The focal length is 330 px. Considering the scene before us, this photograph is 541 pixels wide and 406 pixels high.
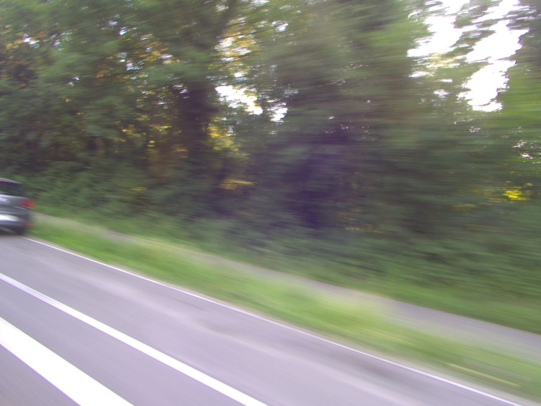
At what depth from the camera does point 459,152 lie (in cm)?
768

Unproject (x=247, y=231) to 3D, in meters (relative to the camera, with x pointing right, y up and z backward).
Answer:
(-0.73, -0.85, -10.52)

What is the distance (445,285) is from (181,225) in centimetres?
939

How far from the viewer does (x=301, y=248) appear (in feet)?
33.4

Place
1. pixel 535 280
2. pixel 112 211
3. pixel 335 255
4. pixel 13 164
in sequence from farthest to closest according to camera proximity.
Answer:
1. pixel 13 164
2. pixel 112 211
3. pixel 335 255
4. pixel 535 280

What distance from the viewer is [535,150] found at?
25.3 ft

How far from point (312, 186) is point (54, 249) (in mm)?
7189

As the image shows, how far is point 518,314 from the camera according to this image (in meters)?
6.61

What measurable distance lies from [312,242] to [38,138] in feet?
67.9

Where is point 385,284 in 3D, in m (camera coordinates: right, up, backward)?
(2.86, -1.94, -8.13)

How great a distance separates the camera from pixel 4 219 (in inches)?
333

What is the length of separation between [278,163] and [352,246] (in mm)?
3318

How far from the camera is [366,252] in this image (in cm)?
911

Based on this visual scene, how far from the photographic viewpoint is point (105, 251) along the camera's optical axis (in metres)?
8.27

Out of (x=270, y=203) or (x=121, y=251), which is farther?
(x=270, y=203)

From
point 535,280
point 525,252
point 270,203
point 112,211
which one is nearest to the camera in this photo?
point 535,280

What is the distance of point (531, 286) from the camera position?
7.21m

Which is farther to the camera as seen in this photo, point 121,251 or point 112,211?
point 112,211

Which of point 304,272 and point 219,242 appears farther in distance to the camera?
point 219,242

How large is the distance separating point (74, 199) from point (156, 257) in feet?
44.4

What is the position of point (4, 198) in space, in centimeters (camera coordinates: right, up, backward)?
(-597, 10, -776)

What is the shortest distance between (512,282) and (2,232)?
13.1m

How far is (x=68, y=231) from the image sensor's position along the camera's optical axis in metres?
9.73
